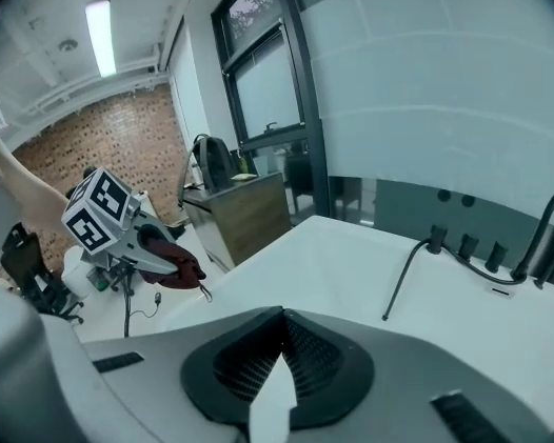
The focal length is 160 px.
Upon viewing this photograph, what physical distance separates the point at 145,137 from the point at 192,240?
6.039 feet

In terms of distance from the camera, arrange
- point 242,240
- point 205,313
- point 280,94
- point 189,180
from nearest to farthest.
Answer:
point 205,313 → point 242,240 → point 280,94 → point 189,180

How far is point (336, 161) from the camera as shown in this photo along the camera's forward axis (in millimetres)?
952

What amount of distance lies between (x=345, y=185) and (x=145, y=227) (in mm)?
1055

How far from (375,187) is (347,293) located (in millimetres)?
666

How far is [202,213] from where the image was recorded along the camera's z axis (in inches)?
28.68

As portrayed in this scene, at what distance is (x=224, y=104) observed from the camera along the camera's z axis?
137.1 cm

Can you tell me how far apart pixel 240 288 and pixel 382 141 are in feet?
3.042

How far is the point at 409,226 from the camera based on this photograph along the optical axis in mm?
769

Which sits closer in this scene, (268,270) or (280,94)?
(268,270)

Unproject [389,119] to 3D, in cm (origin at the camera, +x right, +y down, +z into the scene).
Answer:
(54.5, -51.7, 62.3)

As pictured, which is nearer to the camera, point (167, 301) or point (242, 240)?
point (242, 240)

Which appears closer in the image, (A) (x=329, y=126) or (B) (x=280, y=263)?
(B) (x=280, y=263)

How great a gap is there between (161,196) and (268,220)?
239.7cm

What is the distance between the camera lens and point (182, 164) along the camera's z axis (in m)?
2.418

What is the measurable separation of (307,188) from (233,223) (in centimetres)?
73.2

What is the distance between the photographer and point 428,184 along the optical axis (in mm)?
602

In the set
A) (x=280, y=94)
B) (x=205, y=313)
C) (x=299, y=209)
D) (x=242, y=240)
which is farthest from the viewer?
(x=299, y=209)

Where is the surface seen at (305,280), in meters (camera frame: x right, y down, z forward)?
(0.097, 0.198, 0.508)

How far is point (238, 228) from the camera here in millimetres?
736

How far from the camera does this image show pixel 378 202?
0.868 meters

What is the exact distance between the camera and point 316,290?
0.522 meters

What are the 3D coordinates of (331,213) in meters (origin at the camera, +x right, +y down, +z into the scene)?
(0.390, -0.064, 1.115)
